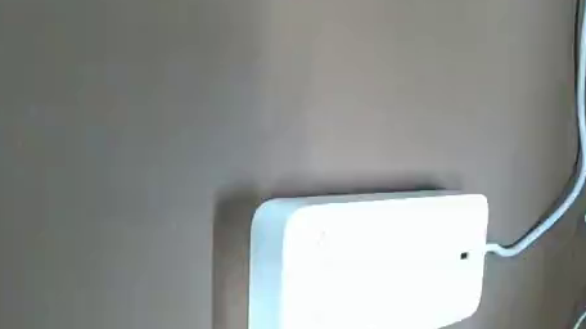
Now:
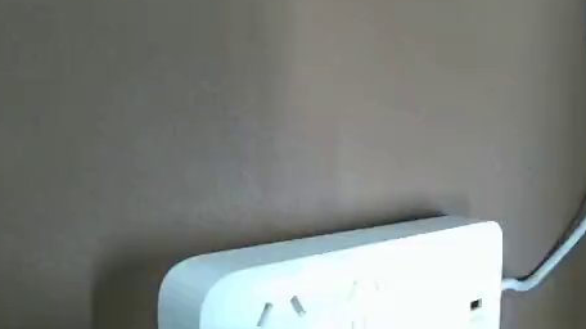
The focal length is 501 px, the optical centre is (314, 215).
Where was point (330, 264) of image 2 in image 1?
[363, 210]
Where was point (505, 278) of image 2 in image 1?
[489, 242]
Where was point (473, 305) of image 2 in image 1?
[463, 255]
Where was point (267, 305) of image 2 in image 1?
[324, 233]
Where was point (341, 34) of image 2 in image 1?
[374, 49]
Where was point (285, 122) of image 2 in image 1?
[335, 112]
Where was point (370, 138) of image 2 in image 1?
[392, 125]
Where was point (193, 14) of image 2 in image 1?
[281, 37]
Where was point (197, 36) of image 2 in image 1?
[283, 52]
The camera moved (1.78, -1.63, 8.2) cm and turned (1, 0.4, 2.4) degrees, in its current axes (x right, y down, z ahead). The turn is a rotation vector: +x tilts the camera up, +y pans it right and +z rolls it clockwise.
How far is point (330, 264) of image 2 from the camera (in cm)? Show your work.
Same point in image 1: (363, 210)
Lens distortion: small
Corrected for the turn = (363, 210) rotated by (-1, -0.4, -2.4) degrees = (359, 217)
Shift in y = 217 - 264 = -47 px
Pixels from centre = 217 - 215 = 2 px
Depth = (focal length * move down - pixels from centre * move ahead) / shift = (501 * (-1.63) - 2 * 8.2) / (-47) = (-816.63 - 16.4) / (-47) = -833.03 / (-47) = 17.7 cm
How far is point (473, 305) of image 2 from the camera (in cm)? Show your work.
Same point in image 1: (463, 255)
Lens distortion: small
Corrected for the turn = (463, 255) rotated by (-1, -0.4, -2.4) degrees = (461, 258)
Shift in y = 258 - 305 = -47 px
Pixels from centre = 258 - 215 = 43 px
Depth = (focal length * move down - pixels from centre * move ahead) / shift = (501 * (-1.63) - 43 * 8.2) / (-47) = (-816.63 - 352.6) / (-47) = -1169.23 / (-47) = 24.9 cm
